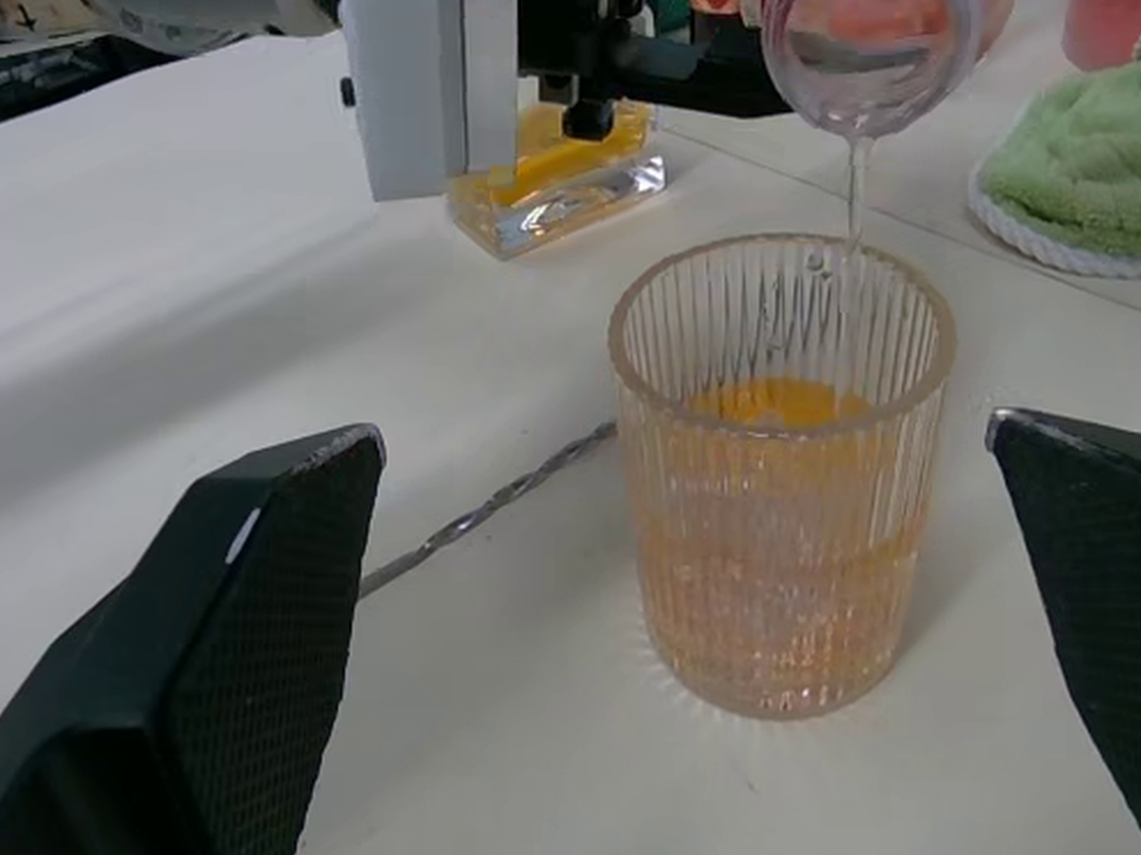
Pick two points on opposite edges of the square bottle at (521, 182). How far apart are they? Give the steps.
Real size ≈ 9.6 cm
Opposite edges: (451, 214), (651, 125)
Size in pixels = √((651 - 451)² + (214 - 125)²) = 219 px
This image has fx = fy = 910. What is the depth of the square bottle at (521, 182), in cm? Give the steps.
Distance from the camera = focal length · real size / size in pixels = 910 · 9.6 / 219 = 39.9 cm
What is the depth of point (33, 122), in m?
0.546
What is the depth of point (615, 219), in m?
0.405
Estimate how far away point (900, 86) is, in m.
0.188
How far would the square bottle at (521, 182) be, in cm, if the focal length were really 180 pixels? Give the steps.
Distance from the camera = focal length · real size / size in pixels = 180 · 9.6 / 219 = 7.9 cm
